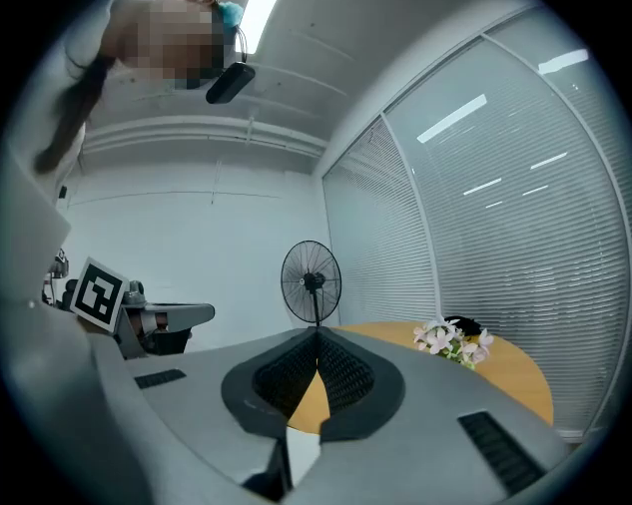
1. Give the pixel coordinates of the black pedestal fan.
(312, 281)
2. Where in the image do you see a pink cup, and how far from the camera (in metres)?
This image doesn't seem to have a pink cup in it.
